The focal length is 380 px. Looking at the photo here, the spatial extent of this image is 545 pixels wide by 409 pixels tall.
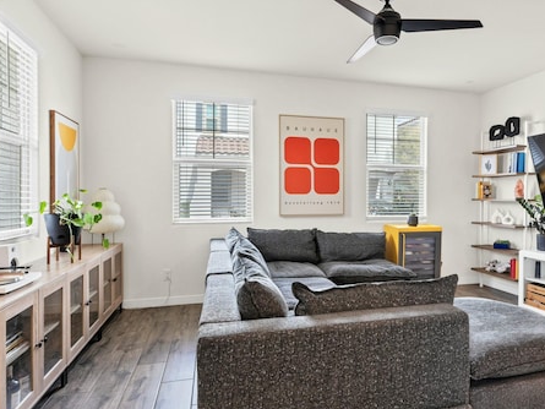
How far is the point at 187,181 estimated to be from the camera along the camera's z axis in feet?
15.2

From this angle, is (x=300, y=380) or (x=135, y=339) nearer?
(x=300, y=380)

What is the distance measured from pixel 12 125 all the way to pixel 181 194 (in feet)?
6.30

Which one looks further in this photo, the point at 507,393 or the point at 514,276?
the point at 514,276

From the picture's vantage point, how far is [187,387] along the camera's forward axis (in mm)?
2594

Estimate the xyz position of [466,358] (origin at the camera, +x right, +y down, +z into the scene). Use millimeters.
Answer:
(866, 687, 1599)

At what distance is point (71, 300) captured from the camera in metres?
2.82

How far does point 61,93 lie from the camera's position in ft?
12.3

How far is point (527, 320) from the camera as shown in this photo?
205 cm

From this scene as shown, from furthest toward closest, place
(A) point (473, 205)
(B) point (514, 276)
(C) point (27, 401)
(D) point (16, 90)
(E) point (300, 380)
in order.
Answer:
(A) point (473, 205) > (B) point (514, 276) > (D) point (16, 90) > (C) point (27, 401) > (E) point (300, 380)

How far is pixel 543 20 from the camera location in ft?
9.58

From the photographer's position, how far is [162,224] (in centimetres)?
452

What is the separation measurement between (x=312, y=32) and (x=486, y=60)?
2033 mm

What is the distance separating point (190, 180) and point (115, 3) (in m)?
2.02

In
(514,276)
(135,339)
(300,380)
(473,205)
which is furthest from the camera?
(473,205)

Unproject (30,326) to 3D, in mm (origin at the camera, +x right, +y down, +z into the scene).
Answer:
(-1291, 657, 2215)

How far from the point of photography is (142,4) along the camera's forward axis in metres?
3.09

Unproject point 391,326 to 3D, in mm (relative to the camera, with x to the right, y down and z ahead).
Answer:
(501, 510, 1535)

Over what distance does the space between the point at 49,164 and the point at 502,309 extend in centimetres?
367

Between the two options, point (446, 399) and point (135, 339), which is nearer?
point (446, 399)

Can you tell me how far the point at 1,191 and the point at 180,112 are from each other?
2.21m

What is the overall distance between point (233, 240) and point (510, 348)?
2398 millimetres

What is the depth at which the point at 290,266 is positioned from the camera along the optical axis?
12.7 feet
